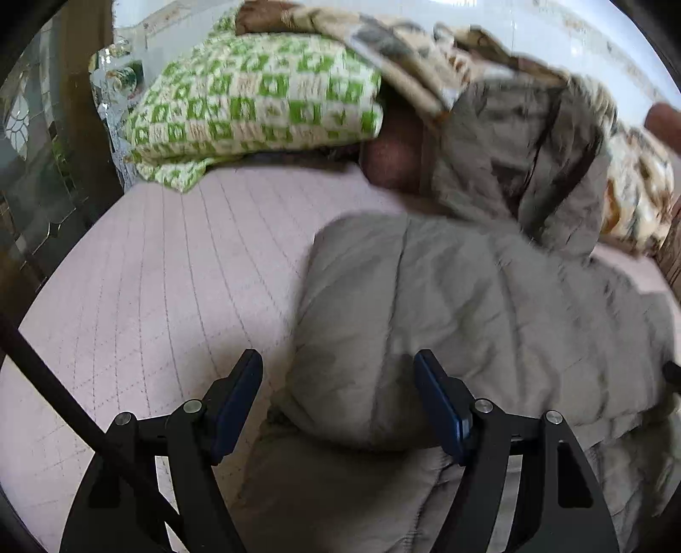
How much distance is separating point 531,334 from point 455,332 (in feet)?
0.157

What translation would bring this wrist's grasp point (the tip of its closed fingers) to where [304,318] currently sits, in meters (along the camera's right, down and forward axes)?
(-0.020, -0.014, 0.028)

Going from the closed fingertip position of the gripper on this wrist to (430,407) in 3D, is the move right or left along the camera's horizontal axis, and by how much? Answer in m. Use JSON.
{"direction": "right", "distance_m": 0.035}

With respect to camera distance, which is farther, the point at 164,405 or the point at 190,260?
the point at 190,260

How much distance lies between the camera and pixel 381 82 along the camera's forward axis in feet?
0.927

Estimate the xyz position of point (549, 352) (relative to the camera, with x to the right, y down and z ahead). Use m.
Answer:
(0.118, 0.038, 0.108)

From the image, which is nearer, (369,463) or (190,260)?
(369,463)

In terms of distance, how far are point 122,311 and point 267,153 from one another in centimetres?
37.0

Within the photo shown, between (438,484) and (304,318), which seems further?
(304,318)

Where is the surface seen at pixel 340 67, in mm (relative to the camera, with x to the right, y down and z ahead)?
(2, -276, 251)

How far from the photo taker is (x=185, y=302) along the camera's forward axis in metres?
0.224

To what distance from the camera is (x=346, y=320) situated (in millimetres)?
147

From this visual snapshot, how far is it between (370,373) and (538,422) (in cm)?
8.3

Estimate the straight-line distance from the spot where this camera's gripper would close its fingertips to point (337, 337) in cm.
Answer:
1.2

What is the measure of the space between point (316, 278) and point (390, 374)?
8.2 centimetres

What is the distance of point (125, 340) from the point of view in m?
0.188

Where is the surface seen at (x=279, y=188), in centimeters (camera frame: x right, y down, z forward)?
(-8.7, -14.1, 36.3)

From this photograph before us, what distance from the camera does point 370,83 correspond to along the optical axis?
0.257 meters

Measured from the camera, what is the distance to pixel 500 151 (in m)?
0.258

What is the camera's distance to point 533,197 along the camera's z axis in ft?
0.933

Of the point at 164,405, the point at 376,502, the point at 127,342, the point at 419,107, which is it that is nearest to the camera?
the point at 376,502

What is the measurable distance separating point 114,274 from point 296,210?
0.866ft

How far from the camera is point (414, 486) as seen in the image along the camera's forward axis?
10.1 cm

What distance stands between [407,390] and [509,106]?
340 mm

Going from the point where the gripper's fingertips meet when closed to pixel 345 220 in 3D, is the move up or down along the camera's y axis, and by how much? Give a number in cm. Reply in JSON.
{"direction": "up", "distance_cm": 8.6}

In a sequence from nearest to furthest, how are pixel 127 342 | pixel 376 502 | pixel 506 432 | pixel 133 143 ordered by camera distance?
pixel 506 432
pixel 376 502
pixel 127 342
pixel 133 143

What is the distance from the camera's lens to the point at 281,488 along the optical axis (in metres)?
0.101
